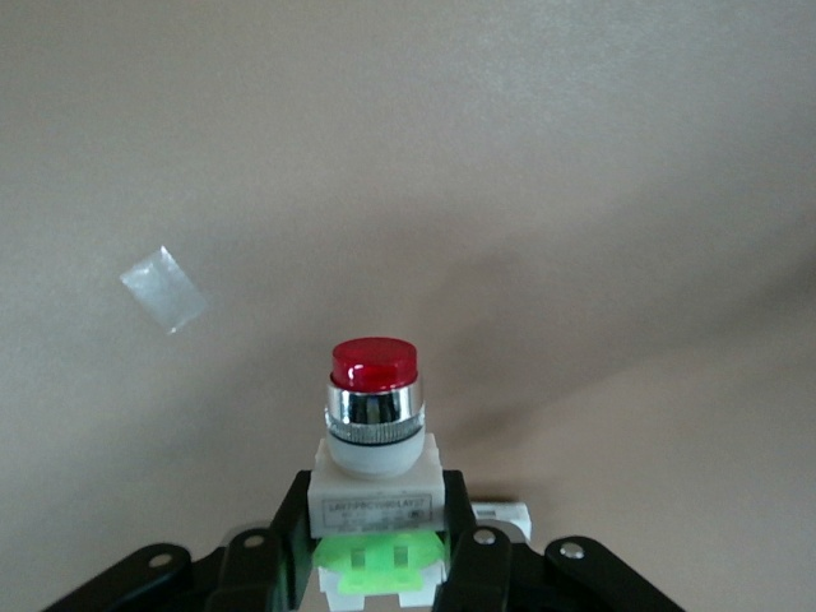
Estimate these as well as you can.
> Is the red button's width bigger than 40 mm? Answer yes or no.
no
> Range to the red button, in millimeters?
about 128 mm
